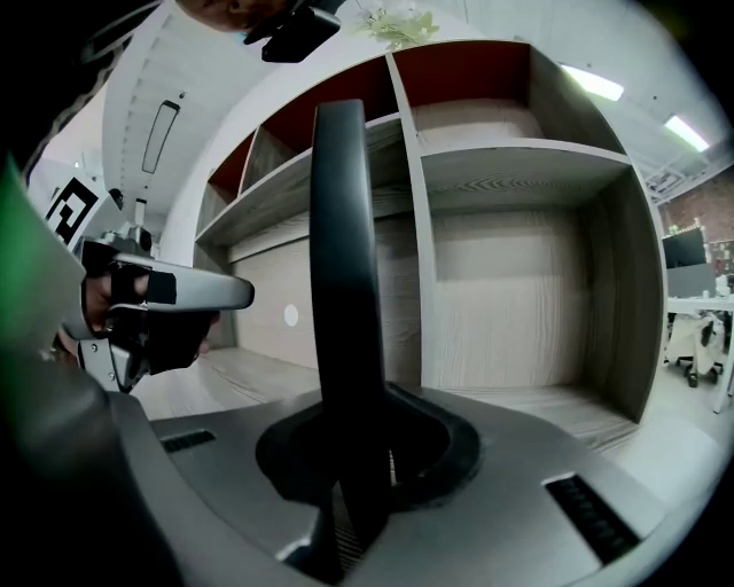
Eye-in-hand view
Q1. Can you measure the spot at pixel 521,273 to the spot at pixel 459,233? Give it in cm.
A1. Somewhere around 10.9 centimeters.

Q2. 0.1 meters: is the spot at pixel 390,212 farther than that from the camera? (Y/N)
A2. Y

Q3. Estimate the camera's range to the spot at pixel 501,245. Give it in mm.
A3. Roughly 212 millimeters from the viewpoint.

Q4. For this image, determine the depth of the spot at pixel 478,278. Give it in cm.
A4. Depth: 22.6 centimeters.

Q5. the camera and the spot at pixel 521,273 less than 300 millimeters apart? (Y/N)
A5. Y

